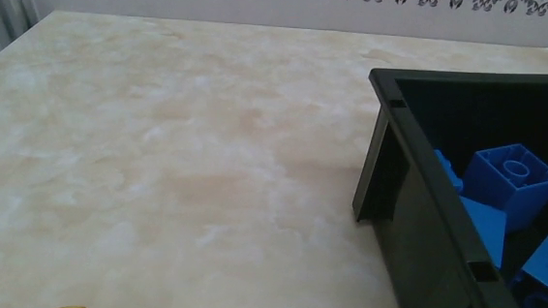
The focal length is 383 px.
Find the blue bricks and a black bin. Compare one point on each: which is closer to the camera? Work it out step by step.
Blue bricks: at (511, 182), depth ≈ 19.2 cm
Black bin: at (413, 246), depth ≈ 16.1 cm
Compare the depths: 16.1 < 19.2
Closer to the camera: black bin
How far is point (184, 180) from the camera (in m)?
0.242
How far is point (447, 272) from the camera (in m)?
0.124
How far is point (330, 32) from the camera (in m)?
0.428
